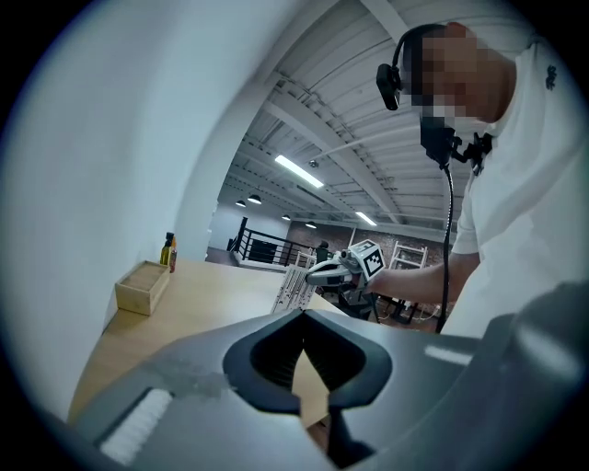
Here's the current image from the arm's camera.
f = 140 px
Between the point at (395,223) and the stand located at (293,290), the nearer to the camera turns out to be the stand located at (293,290).
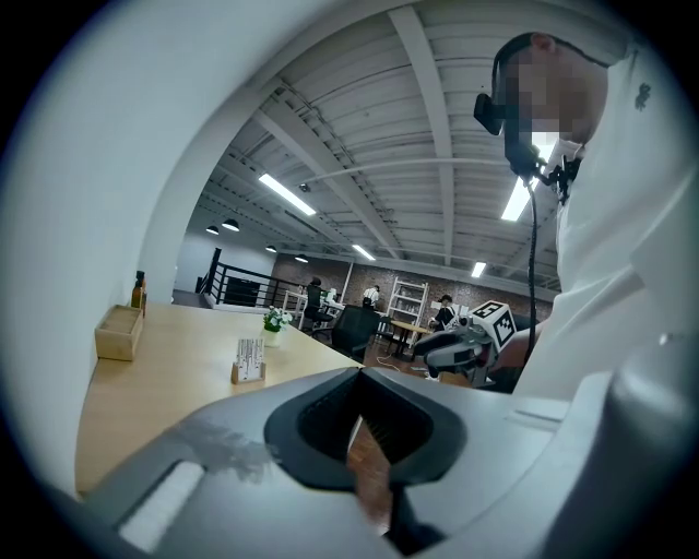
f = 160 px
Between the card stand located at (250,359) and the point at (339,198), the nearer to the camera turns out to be the card stand located at (250,359).
